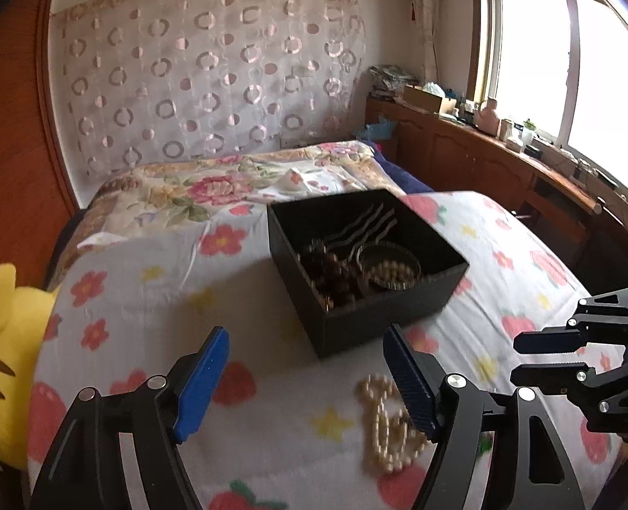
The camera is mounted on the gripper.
Judging by eye, the surface at (227, 66) is 141.4 centimetres from the camera.
The surface at (227, 66) lies at a distance from the surface at (343, 354) of about 195.1 centimetres.
From the surface at (497, 261) to the surface at (464, 262) it is 14.7 centimetres.
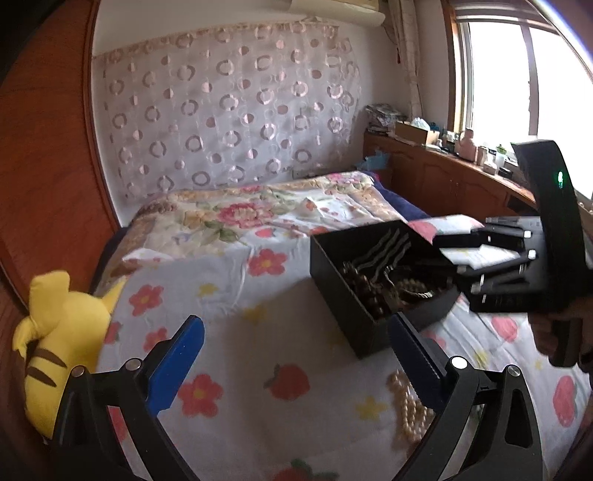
Judging by eye, the surface at (167, 208) is 100.8 centimetres from the camera.
The surface at (276, 194) lies at a distance from the surface at (472, 296) of about 114.9 centimetres.
From the surface at (181, 400) to the surface at (319, 197) it is 111.3 centimetres.
